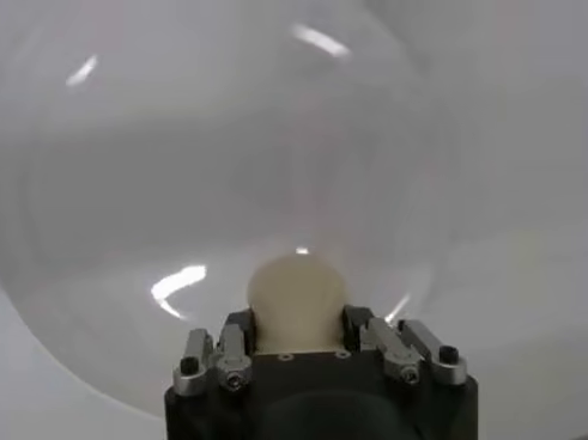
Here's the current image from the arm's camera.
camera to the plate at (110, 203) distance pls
266 mm
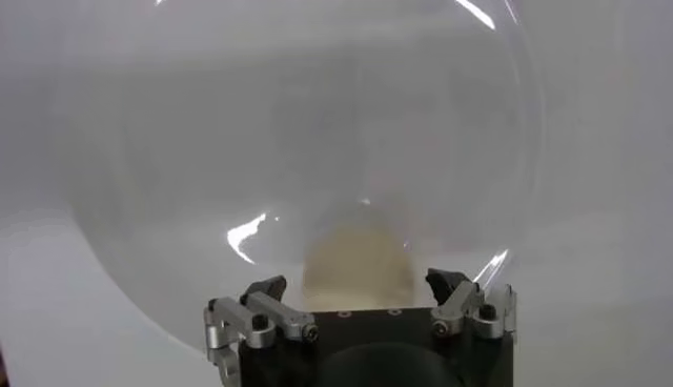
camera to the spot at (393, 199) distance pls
248 mm
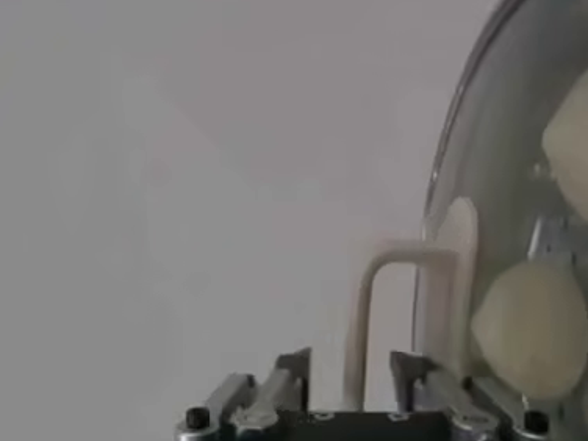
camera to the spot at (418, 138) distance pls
509 mm
